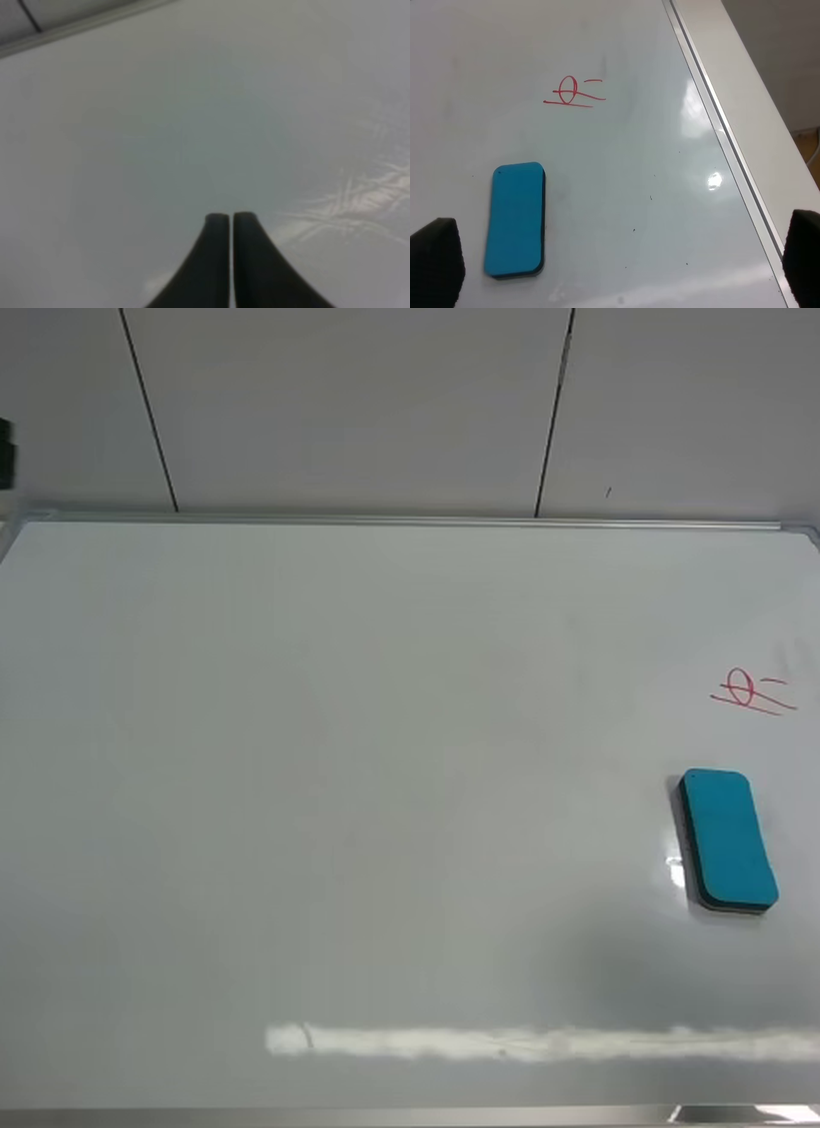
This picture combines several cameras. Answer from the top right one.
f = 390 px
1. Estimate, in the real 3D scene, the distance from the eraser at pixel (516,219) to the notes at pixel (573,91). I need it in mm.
185
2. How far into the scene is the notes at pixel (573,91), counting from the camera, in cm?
48.7
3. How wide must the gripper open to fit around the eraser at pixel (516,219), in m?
0.052
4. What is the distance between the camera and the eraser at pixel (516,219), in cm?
37.3
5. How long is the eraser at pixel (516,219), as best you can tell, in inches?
4.5
